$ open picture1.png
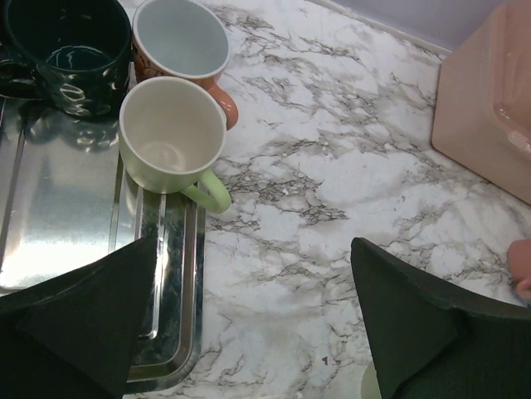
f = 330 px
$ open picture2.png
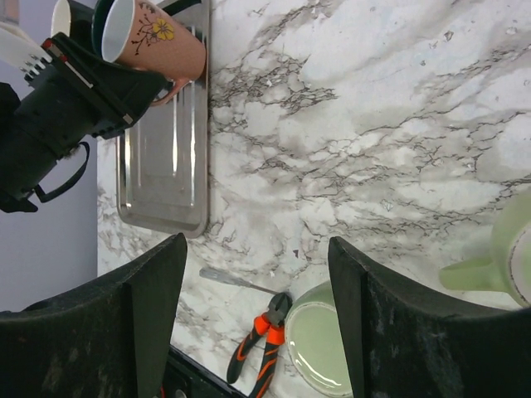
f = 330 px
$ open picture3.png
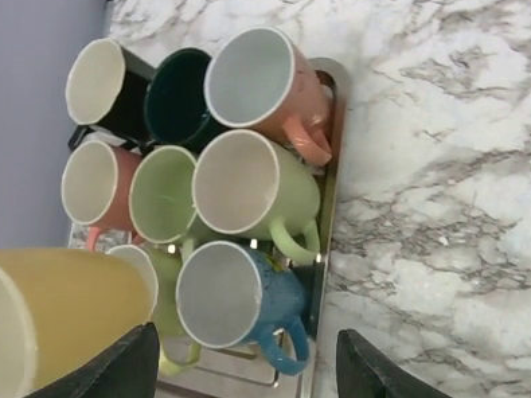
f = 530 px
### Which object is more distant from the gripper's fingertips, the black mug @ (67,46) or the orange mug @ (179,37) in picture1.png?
black mug

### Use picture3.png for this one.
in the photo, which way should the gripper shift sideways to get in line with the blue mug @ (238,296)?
left

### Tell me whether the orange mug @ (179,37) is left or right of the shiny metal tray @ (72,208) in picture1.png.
right

